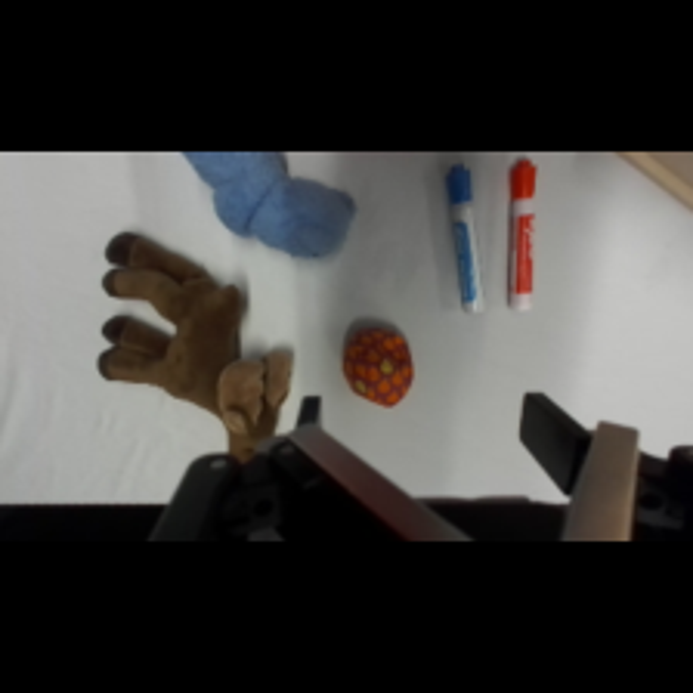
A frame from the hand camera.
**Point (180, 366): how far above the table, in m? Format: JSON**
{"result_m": 0.050}

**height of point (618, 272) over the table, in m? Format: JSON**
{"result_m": 0.000}

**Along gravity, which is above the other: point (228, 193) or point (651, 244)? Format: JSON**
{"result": "point (228, 193)"}

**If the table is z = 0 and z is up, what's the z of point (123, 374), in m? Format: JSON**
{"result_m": 0.036}

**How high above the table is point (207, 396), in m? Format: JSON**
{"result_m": 0.046}

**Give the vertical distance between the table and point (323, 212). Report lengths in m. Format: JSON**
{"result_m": 0.046}

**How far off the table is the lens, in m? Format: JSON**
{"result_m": 0.343}

